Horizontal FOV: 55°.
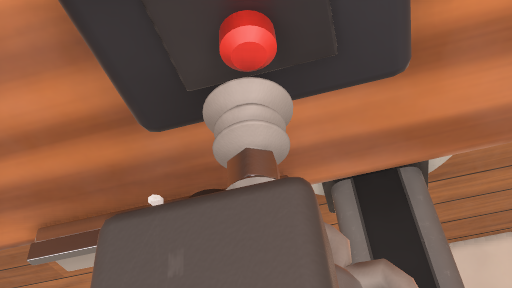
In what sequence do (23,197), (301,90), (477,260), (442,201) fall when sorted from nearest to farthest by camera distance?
1. (301,90)
2. (23,197)
3. (442,201)
4. (477,260)

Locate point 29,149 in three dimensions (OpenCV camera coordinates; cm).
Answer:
(-11.6, 0.3, 25.1)

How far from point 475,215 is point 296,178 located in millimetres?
1901

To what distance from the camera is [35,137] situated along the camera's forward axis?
24.5 centimetres

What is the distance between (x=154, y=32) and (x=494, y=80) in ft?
0.572

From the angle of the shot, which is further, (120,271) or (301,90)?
(301,90)

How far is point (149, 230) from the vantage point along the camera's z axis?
67mm

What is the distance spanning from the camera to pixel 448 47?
0.221 meters

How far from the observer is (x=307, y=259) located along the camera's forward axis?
0.059 meters

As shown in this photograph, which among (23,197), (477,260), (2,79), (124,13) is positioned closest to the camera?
(124,13)

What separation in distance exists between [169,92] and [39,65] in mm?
83

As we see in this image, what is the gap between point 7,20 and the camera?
194mm

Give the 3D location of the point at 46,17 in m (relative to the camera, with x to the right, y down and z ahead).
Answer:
(-0.083, -0.050, 0.194)

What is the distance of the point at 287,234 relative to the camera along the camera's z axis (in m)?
0.061

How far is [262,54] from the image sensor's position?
13.4 cm

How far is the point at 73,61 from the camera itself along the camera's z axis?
21.2 centimetres

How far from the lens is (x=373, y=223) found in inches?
39.91

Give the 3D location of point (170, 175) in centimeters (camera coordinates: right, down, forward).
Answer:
(-4.8, 1.8, 27.6)

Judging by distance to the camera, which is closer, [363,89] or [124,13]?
[124,13]

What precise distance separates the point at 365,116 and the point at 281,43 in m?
0.116

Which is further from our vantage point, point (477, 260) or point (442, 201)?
point (477, 260)

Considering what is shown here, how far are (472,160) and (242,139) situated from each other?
1.560 m
